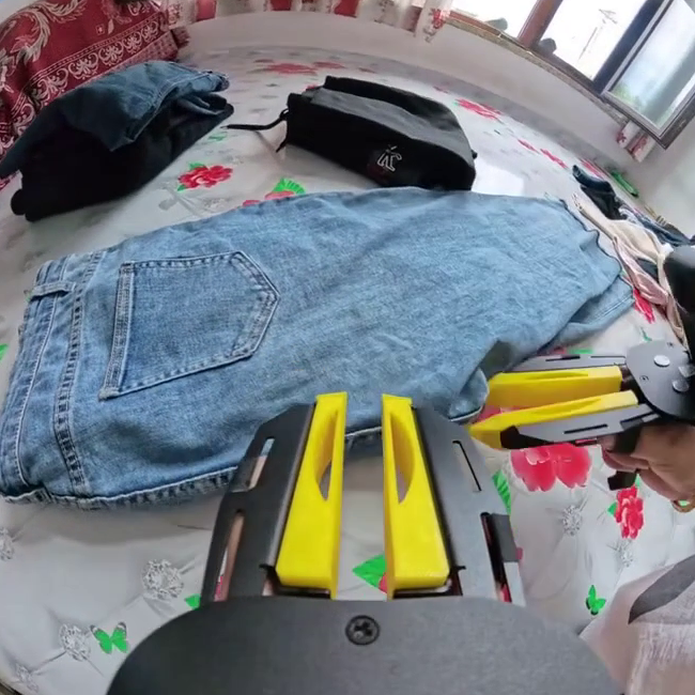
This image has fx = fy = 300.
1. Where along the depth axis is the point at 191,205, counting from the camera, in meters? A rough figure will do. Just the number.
0.39
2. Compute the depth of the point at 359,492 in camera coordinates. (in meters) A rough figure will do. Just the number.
0.24
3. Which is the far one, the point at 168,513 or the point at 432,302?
point at 432,302
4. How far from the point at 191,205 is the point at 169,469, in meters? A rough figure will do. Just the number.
0.37
